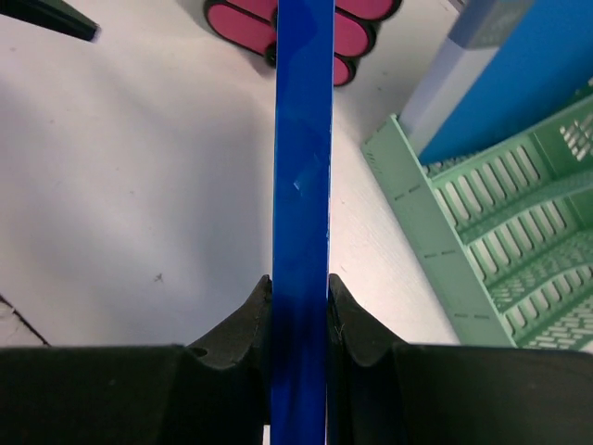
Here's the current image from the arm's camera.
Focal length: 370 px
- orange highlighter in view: nope
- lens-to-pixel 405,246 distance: 45.2 centimeters
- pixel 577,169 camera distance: 47.2 centimeters
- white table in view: yep
